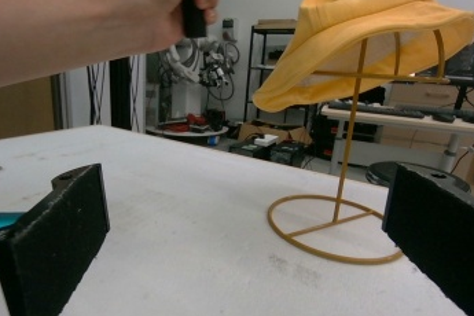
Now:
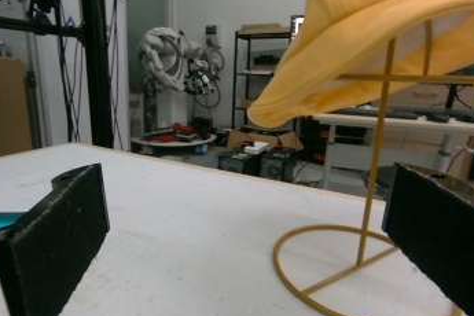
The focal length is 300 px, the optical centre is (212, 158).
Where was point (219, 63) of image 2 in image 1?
[234, 57]
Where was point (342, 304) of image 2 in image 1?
[316, 244]
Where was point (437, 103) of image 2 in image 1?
[447, 104]
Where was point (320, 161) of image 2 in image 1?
[329, 157]
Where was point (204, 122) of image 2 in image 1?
[216, 114]
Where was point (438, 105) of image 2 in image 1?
[448, 105]
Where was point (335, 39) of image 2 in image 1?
[314, 46]
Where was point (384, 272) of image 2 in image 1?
[353, 228]
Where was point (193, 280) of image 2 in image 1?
[204, 224]
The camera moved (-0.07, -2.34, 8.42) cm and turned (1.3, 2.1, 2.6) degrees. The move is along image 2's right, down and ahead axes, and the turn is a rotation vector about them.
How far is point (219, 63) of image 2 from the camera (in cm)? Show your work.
In image 1: (234, 57)
Lens distortion: small
Without the rotation = (234, 57) rotated by (-1.3, -2.1, -2.6) degrees = (218, 64)
Disparity in x = 218 − 219 = -1 px, too small to triangulate
Depth ≈ 348.0 cm
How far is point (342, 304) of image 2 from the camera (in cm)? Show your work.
In image 1: (316, 244)
Lens distortion: small
Without the rotation = (316, 244) rotated by (-1.3, -2.1, -2.6) degrees = (308, 246)
Disparity in y = 246 − 304 = -58 px
Pixels from centre = 246 − 158 = 88 px
Depth = (focal length × move down − pixels from centre × move ahead) / disparity = (300 × (-2.34) − 88 × 8.42) / (-58) = (-702 − 740.96) / (-58) = -1442.96 / (-58) = 24.9 cm
